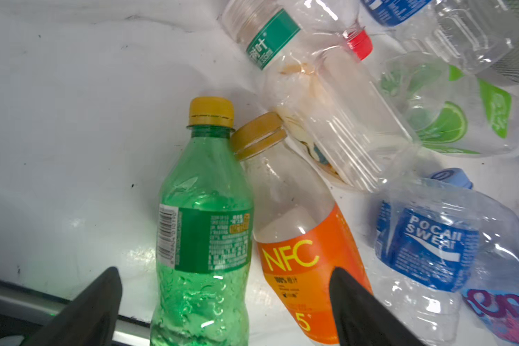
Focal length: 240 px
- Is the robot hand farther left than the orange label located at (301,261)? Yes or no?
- Yes
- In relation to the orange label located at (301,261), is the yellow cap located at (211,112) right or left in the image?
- Left
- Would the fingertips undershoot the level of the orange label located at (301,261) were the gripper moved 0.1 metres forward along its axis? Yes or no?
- No
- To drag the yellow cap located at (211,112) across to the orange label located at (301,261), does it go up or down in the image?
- Down
